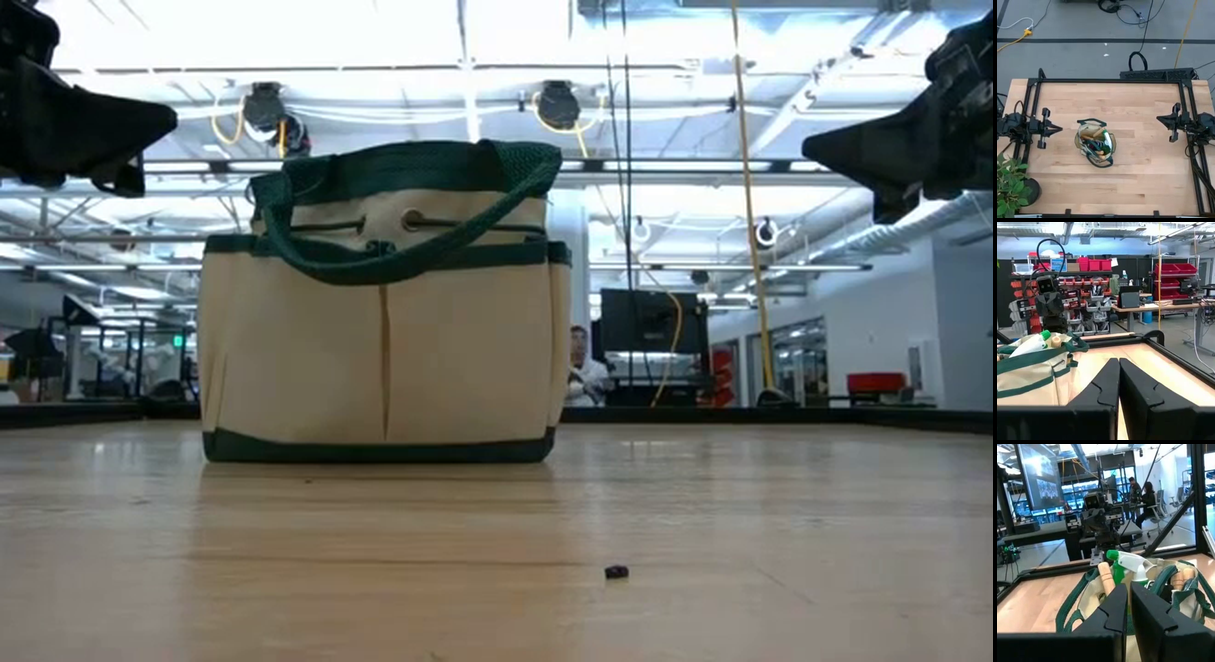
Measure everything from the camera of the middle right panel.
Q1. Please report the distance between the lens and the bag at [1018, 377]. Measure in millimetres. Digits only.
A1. 297

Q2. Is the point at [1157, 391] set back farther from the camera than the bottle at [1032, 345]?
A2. No.

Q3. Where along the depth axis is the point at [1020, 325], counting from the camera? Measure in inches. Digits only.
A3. 112.4

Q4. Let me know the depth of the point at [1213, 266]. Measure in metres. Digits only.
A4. 5.123

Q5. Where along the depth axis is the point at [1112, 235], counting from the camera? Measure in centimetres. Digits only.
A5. 498.3

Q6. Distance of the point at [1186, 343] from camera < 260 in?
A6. Yes.

